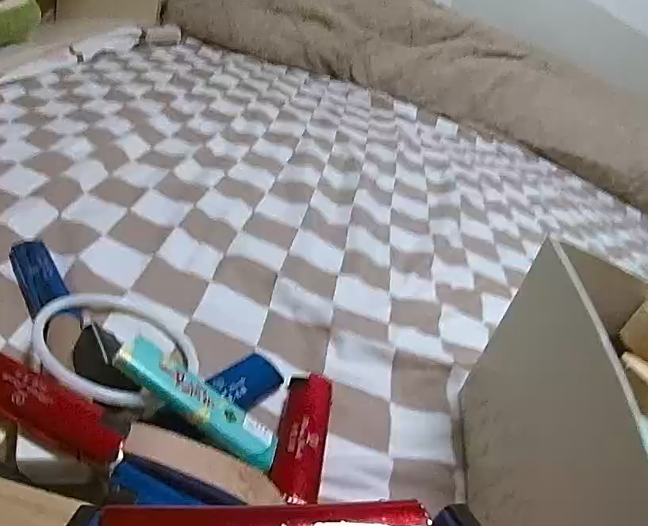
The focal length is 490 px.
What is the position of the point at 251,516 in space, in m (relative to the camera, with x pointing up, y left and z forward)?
(-0.056, 0.016, 0.096)

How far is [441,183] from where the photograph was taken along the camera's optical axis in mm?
569

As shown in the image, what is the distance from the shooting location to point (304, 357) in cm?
26.6

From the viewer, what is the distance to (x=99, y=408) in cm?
16.2

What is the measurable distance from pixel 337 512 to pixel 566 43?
1300 millimetres

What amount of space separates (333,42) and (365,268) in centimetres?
63.8

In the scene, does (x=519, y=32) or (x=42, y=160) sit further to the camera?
(x=519, y=32)

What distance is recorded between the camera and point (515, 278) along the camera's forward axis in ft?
1.432

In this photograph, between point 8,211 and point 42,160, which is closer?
point 8,211

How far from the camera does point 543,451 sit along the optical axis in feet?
0.557

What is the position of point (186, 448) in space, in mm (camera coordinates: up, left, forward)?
(-68, 51, 166)

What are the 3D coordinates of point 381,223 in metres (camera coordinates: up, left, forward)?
(0.037, -0.052, 0.442)

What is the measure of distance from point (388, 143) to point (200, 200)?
1.088 feet

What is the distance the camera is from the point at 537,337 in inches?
8.32

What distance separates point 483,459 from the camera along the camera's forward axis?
21.9cm

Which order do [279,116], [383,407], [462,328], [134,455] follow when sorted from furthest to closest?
[279,116] → [462,328] → [383,407] → [134,455]

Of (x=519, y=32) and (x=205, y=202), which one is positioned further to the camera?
(x=519, y=32)

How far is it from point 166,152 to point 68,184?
0.112 metres

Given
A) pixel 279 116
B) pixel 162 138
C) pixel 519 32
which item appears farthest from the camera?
pixel 519 32

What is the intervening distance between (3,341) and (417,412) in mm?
222

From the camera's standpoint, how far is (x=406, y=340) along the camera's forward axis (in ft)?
1.010

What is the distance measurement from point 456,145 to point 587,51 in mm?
677

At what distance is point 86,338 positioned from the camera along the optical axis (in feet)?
0.617
